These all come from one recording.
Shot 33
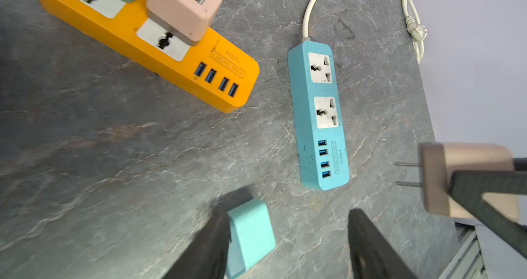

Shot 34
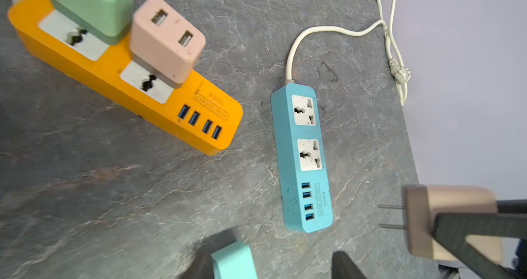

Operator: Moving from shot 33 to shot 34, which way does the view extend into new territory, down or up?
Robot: up
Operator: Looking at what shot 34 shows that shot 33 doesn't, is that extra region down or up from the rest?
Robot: up
